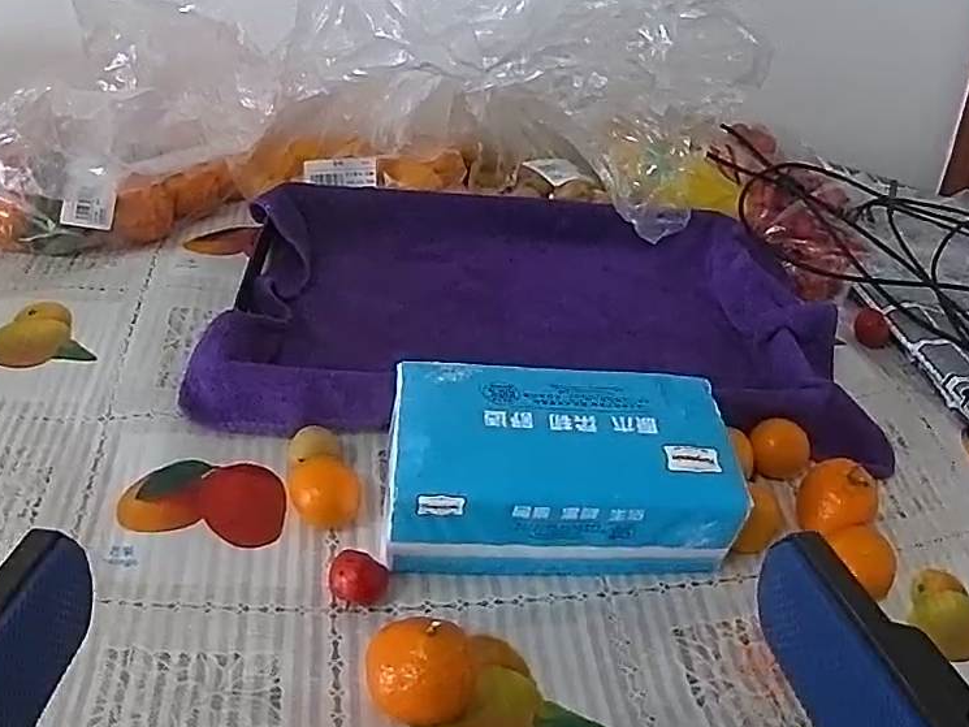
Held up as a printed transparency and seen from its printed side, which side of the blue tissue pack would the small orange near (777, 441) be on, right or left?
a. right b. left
a
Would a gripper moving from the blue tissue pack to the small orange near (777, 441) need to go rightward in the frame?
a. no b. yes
b
